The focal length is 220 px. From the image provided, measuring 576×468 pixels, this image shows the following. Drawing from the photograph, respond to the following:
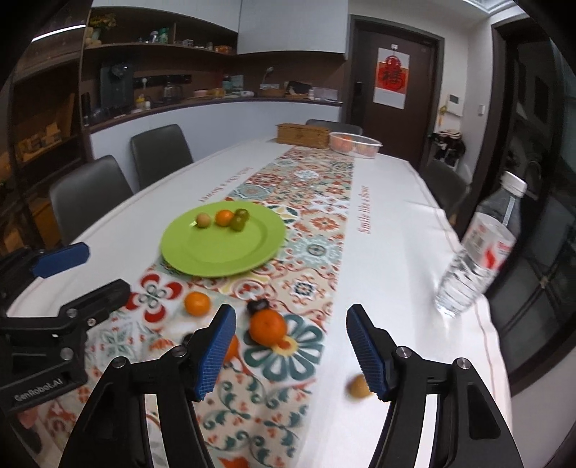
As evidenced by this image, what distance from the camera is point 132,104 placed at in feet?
3.184

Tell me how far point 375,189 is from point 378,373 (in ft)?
2.097

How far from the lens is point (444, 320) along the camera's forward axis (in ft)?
0.852

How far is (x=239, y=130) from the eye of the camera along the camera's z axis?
1.794 metres

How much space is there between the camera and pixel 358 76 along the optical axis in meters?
1.713

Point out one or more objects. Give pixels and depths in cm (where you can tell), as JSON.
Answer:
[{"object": "water bottle", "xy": [479, 259]}, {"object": "green plate", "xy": [216, 252], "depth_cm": 34.3}, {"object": "small tan fruit", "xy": [358, 386], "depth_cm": 17.7}]

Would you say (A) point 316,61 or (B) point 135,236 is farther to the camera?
(A) point 316,61

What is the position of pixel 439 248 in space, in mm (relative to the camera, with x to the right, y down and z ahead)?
(317, 2, 402)

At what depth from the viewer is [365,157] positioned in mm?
919

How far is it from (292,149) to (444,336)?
0.924m

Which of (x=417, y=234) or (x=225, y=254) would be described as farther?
(x=417, y=234)

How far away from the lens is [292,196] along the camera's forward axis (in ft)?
1.745

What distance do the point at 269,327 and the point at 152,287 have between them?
19.4cm

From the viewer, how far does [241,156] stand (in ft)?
2.700

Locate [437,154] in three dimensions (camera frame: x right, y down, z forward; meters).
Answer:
(1.399, -0.899, 1.658)

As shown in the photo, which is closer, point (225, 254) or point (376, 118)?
point (225, 254)

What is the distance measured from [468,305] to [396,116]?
2.338 metres

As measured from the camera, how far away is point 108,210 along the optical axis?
0.675 meters
